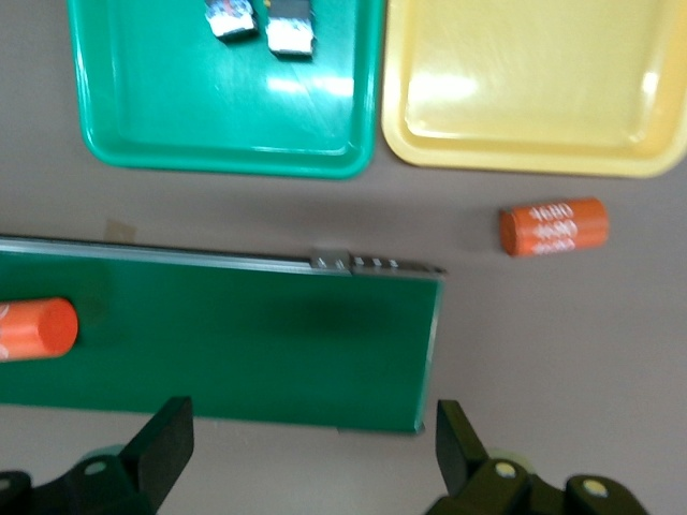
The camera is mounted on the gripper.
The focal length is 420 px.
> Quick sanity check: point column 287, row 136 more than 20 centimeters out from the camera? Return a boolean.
true
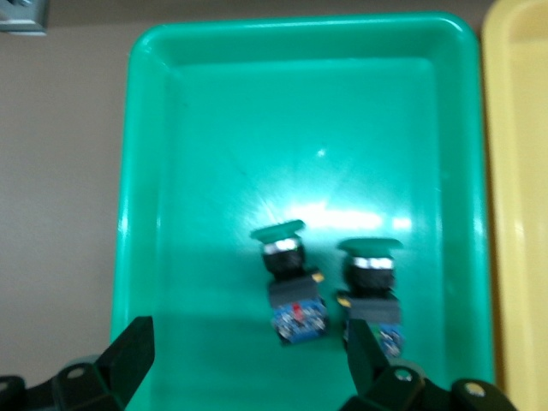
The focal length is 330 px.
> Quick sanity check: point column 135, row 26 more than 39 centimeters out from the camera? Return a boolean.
false
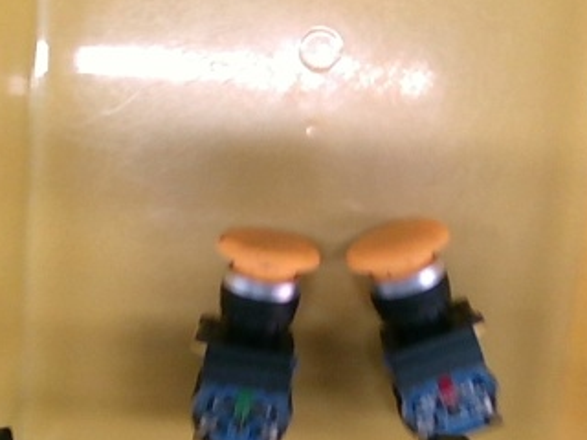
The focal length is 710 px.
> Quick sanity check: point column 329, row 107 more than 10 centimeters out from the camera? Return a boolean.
true
